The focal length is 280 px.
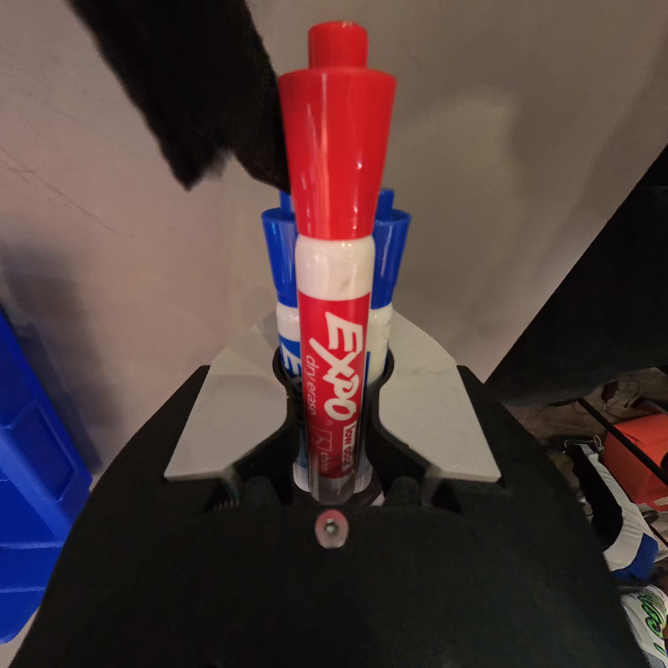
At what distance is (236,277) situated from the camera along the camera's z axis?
0.563ft

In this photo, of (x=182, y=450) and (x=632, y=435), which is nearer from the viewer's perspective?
(x=182, y=450)

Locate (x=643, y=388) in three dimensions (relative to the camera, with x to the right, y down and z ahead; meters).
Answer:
(1.562, 0.273, 1.416)

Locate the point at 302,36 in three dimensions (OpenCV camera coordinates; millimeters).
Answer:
(-13, -125, 118)

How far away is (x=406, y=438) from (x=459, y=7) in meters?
0.173

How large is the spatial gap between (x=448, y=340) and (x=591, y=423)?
1.956 m

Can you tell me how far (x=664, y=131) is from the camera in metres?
0.150

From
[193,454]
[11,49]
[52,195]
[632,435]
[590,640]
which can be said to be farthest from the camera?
[632,435]

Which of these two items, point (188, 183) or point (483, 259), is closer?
point (188, 183)

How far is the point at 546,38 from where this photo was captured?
0.411ft

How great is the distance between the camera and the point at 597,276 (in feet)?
0.762

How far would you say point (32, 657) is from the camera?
0.038 m

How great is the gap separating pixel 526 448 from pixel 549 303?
0.240 m

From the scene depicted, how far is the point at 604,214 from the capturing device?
0.172 m

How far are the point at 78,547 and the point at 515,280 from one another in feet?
0.766

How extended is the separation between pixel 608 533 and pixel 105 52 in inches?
70.11

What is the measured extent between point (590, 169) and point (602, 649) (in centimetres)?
21.0

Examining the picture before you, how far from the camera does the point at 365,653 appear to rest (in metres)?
0.037

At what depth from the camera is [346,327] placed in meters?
0.063

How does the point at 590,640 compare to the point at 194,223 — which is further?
the point at 194,223

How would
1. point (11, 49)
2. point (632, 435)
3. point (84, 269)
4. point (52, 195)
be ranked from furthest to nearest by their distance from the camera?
point (632, 435), point (84, 269), point (52, 195), point (11, 49)

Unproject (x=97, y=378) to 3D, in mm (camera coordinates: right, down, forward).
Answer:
(-170, 32, 202)

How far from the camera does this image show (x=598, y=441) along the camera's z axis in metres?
1.576
